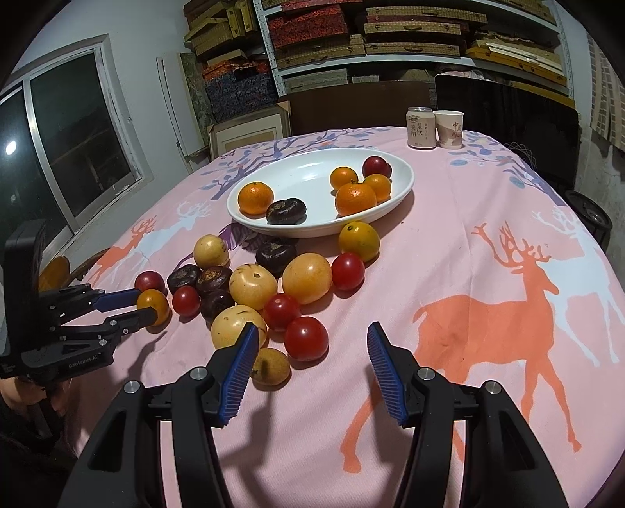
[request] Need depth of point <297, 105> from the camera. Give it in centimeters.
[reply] 121.7 cm
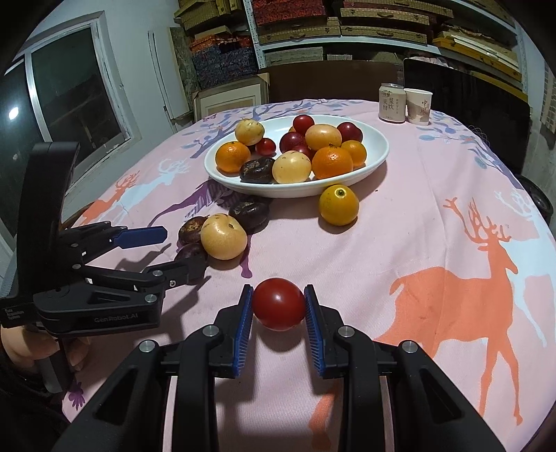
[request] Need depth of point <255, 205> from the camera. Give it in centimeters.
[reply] 20.3 cm
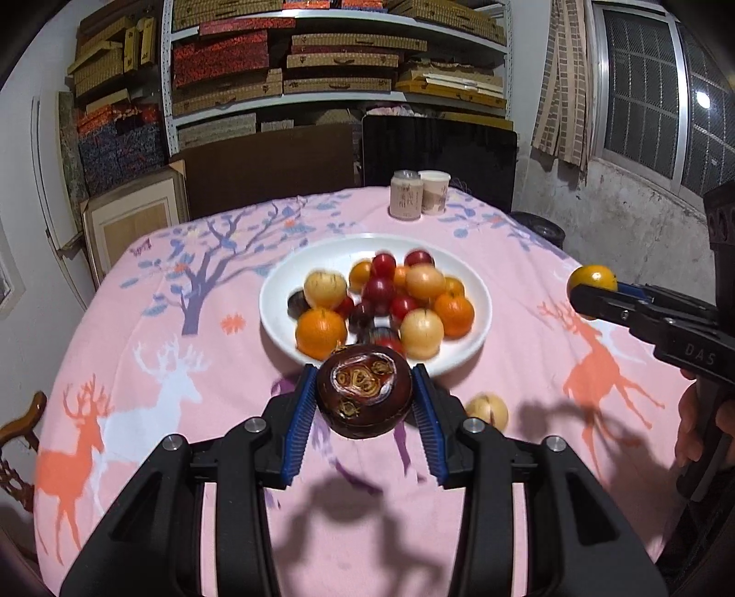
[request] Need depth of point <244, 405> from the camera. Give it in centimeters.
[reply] 22.6 cm
